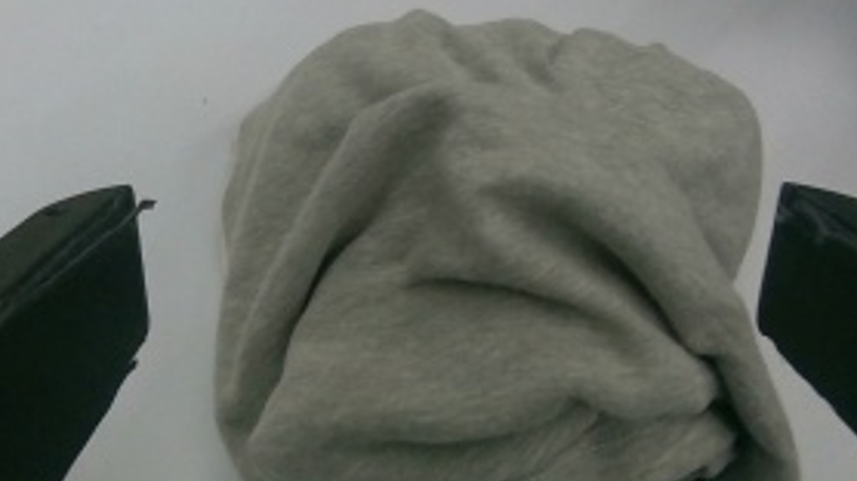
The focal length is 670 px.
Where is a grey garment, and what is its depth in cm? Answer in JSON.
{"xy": [488, 346], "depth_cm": 14.2}
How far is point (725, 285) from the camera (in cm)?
14.7
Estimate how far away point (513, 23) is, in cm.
21.3
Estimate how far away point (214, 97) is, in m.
0.305
